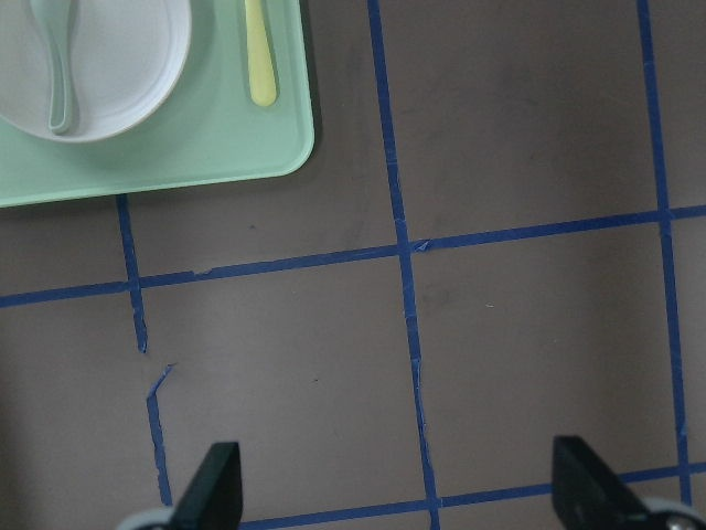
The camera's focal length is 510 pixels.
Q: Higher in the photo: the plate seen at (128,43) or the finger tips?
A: the plate seen at (128,43)
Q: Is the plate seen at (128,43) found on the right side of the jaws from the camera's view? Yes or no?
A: no
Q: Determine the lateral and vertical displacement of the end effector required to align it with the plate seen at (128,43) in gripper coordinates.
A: left 8.4 inches, up 8.7 inches
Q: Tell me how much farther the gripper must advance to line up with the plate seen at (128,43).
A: 12.1 inches
